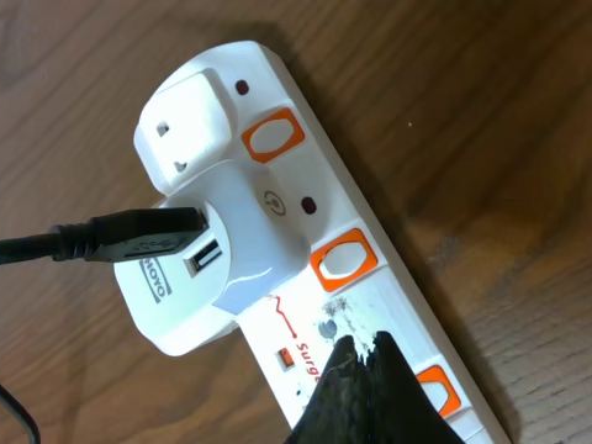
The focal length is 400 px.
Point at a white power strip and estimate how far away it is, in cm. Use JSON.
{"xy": [291, 271], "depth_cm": 12.4}
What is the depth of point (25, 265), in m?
0.250
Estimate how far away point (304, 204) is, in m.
0.144
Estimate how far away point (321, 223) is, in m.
0.143
